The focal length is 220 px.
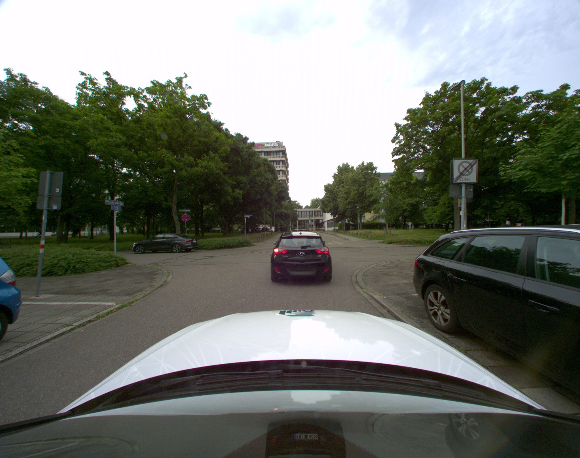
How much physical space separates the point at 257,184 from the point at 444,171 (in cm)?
1866

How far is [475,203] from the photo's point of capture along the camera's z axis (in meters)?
24.0

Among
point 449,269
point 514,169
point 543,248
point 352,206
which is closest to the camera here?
point 543,248

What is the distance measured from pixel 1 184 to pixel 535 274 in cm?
1797

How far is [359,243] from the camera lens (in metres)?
20.1

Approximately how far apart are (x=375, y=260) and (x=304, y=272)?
5.66 metres

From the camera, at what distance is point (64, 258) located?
806 cm

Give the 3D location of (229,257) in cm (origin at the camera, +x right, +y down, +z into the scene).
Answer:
(-361, 167, 1213)

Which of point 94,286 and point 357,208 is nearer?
point 94,286

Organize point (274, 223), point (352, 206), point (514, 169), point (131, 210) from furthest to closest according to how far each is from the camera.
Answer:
point (274, 223), point (352, 206), point (131, 210), point (514, 169)

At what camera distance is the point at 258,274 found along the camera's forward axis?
7454mm

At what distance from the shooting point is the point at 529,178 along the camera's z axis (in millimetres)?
10367

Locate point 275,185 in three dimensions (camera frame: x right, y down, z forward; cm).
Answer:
(-224, -503, 2593)

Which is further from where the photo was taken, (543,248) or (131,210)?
(131,210)

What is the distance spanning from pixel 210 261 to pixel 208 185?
59.1 ft

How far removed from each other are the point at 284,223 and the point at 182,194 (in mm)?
32758

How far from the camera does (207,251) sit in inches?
648

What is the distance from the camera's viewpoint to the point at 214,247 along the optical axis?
708 inches

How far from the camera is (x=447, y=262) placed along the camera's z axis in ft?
9.64

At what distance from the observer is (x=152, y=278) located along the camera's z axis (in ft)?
24.5

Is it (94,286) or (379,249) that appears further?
(379,249)

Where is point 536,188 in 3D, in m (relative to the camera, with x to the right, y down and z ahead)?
(11.31, -1.79, 10.13)

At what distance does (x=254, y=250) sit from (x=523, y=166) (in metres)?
15.6
